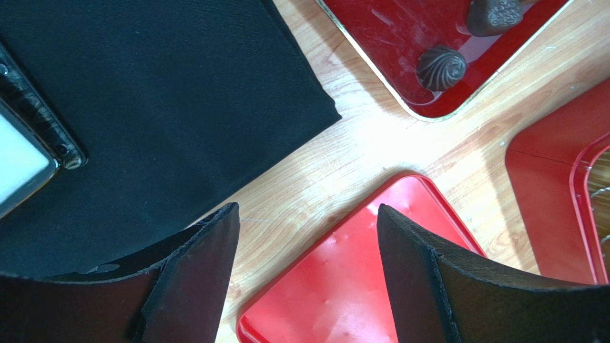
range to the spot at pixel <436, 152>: 23.0 centimetres
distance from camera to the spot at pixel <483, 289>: 5.9 centimetres
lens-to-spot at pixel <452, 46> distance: 20.8 centimetres
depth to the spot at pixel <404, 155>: 22.5 centimetres
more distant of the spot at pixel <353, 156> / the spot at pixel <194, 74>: the spot at pixel <353, 156>
